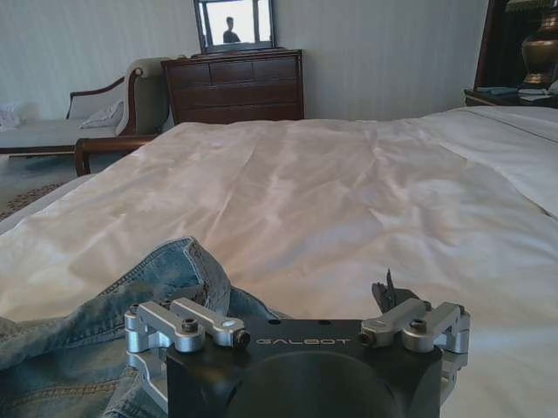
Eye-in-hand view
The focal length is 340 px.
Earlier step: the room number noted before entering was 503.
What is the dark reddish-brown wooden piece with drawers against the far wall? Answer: It is a dresser.
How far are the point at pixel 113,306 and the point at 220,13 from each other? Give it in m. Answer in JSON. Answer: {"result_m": 3.24}
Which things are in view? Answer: I can see a bed, a denim garment, a dresser, a mirror, a chaise, a lamp on a bedside table, a patterned rug and my gripper.
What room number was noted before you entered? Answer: The room number noted was 503.
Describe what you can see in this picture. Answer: Your gripper is over a large bed with pale bedding and a piece of blue denim on it, with wooden furniture and a mirror along the far side of the room.
